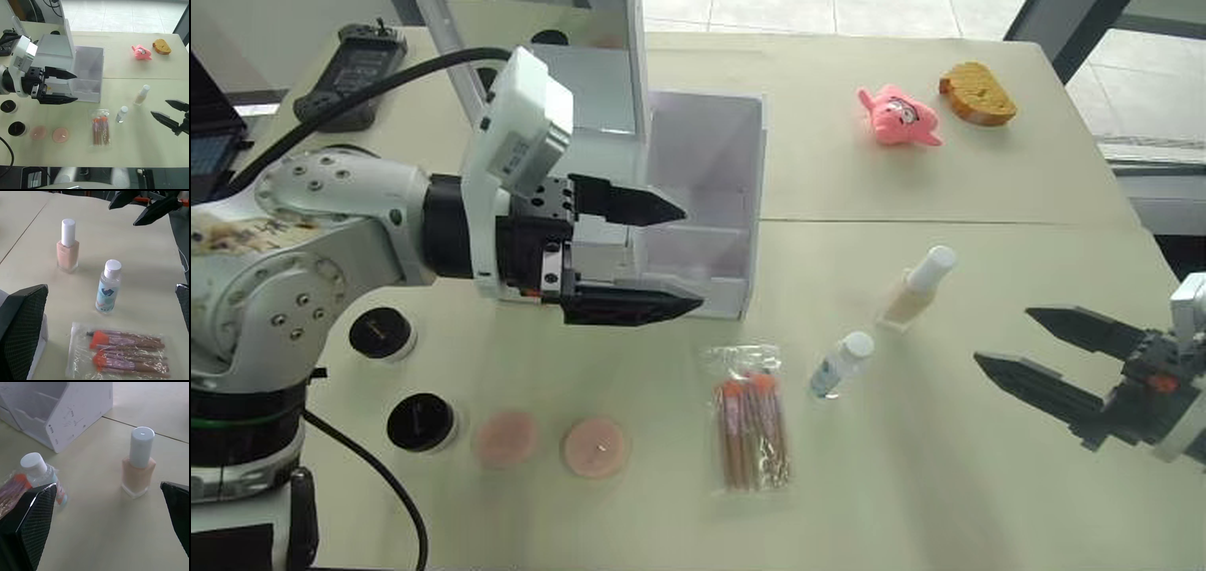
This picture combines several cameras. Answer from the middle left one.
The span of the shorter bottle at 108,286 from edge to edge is 3.3 centimetres.
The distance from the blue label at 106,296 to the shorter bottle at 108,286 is 2.1 centimetres.
